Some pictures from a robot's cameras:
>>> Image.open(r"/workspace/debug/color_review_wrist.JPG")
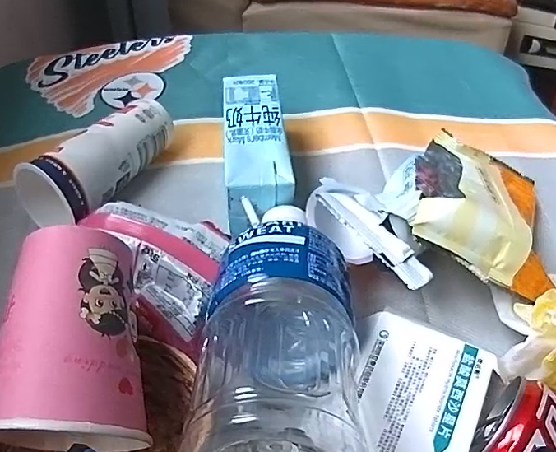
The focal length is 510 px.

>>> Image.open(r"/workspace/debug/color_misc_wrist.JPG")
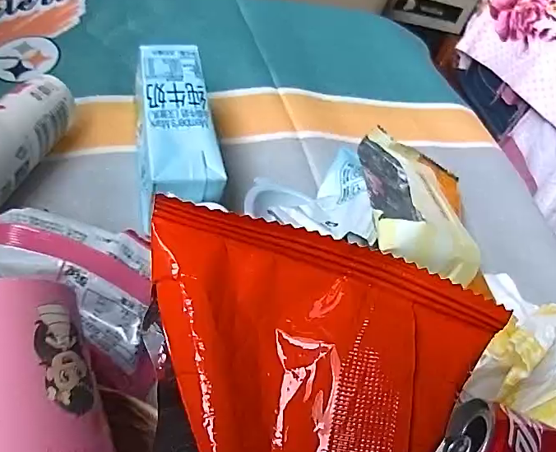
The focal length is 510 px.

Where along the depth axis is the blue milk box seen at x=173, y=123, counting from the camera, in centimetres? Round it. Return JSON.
{"value_cm": 26}

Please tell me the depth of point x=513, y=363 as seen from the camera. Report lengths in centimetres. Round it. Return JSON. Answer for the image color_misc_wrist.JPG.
{"value_cm": 21}

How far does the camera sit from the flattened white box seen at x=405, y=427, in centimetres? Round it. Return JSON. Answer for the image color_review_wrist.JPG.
{"value_cm": 19}

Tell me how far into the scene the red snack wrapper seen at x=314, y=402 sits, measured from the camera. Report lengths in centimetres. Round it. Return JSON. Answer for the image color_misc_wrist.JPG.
{"value_cm": 9}

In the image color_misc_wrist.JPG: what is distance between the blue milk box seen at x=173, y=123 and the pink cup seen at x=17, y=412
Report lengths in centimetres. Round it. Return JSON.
{"value_cm": 17}

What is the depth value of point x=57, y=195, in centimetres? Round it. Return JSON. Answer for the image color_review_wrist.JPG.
{"value_cm": 27}

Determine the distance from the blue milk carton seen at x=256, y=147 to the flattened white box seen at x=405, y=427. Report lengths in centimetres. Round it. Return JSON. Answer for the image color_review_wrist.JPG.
{"value_cm": 17}

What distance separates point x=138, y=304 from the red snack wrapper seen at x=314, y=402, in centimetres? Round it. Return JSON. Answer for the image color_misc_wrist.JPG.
{"value_cm": 15}

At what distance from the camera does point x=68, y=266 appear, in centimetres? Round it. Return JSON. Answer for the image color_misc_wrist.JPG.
{"value_cm": 21}

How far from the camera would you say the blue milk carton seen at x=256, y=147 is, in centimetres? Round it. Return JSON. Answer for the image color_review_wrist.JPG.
{"value_cm": 29}

